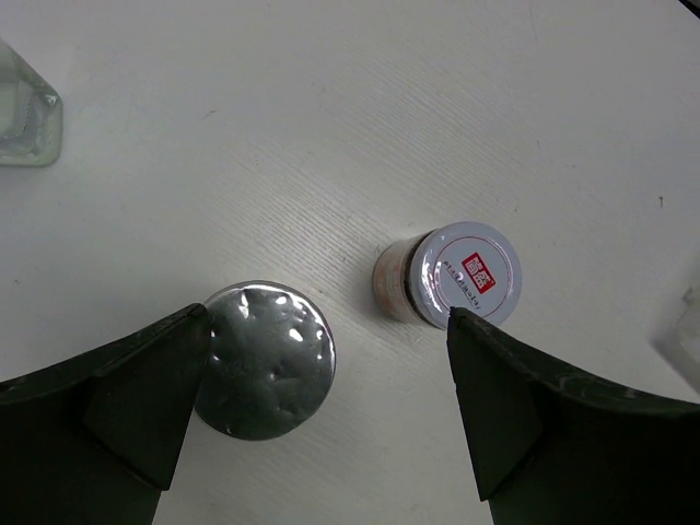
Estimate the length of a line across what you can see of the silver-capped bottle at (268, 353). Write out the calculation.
True size ≈ 5.7 cm
Opposite edges: (259, 440), (276, 283)
Size in the image = √((276 − 259)² + (440 − 283)²) = 158 px
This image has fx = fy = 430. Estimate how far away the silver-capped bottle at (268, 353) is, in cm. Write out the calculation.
Distance = focal length × true size ÷ size in the image = 430 × 5.7 ÷ 158 = 15.5 cm
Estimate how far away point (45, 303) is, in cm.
27.3
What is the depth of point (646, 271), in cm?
35.6
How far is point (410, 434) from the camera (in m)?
0.309
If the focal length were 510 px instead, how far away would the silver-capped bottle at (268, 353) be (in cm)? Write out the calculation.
Distance = focal length × true size ÷ size in the image = 510 × 5.7 ÷ 158 = 18.4 cm
